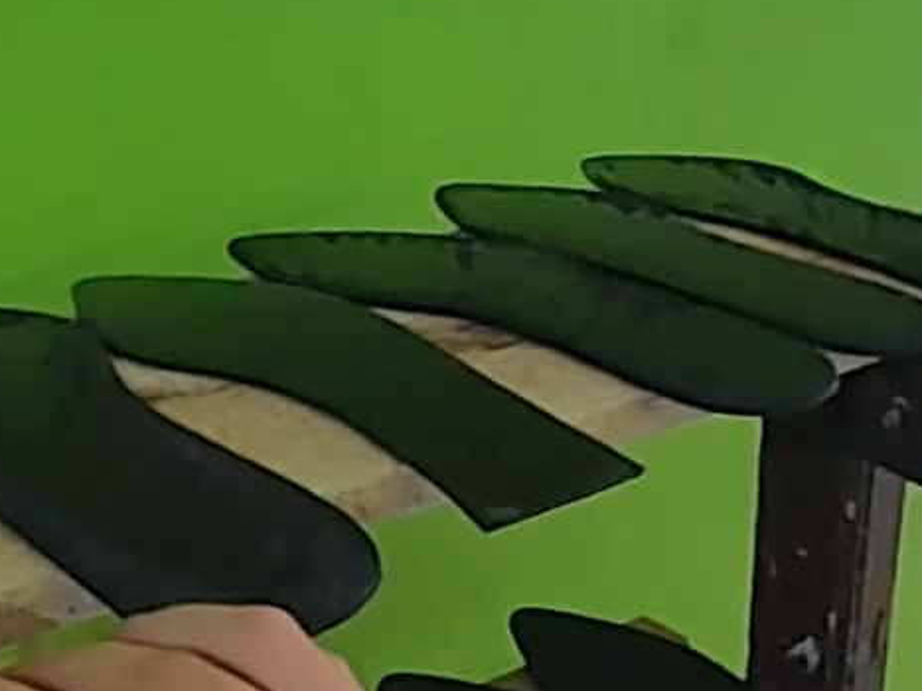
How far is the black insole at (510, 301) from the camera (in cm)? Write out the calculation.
Endpoints: (263, 233), (825, 401)
Real span ≈ 19.1 cm
Span in the image = √((825 − 263)² + (401 − 233)²) = 587 px
Focal length ≈ 1330 px
Distance = focal length × real span ÷ span in the image = 1330 × 19.1 ÷ 587 = 43.3 cm
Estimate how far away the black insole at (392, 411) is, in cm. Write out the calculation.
Endpoints: (123, 276), (591, 496)
Real span ≈ 15.3 cm
Span in the image = √((591 − 123)² + (496 − 276)²) = 517 px
Distance = focal length × real span ÷ span in the image = 1330 × 15.3 ÷ 517 = 39.4 cm
